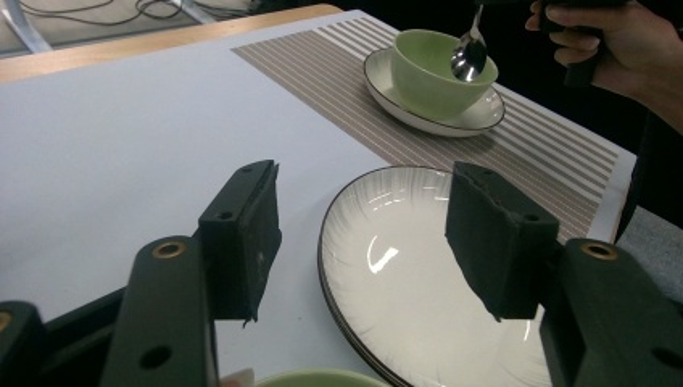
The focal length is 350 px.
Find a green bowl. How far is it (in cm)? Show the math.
Position in the image: (435, 94)
Edge pixels: (393, 49), (476, 100)
Span in pixels = √((476 − 393)² + (100 − 49)²) = 97 px
Real span ≈ 10.3 cm
Depth = focal length × real span / span in pixels = 350 × 10.3 / 97 = 37.2 cm
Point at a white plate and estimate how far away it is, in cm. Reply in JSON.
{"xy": [418, 326], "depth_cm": 22.8}
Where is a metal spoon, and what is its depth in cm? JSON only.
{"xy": [467, 58], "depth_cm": 35.3}
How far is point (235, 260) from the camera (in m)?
0.078
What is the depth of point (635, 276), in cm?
6.3
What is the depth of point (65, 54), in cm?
39.5
